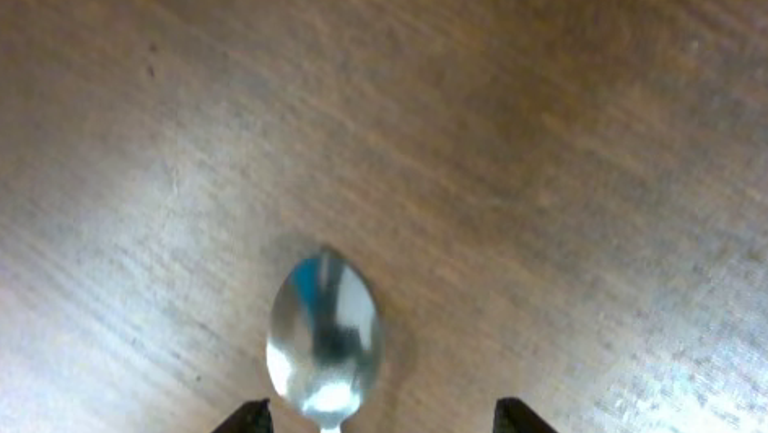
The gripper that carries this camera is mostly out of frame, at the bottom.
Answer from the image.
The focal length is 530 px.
1. How far ahead along the tool axis is the shiny steel spoon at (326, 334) from the TCP?
33 mm
2. how far left or right do the fingers have to go to be in line with the shiny steel spoon
left 14 mm
